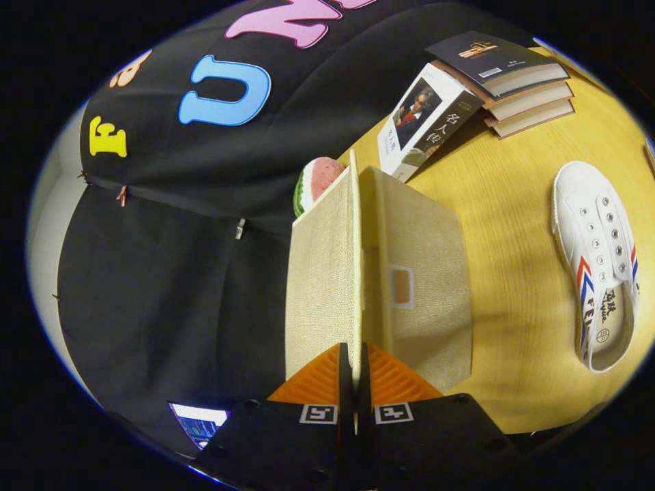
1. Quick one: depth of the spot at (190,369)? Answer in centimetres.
About 72.8 cm.
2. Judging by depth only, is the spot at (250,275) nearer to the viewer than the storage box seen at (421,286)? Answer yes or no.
no
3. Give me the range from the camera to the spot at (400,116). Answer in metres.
Depth: 0.363 m.
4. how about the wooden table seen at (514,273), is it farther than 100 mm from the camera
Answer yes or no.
yes
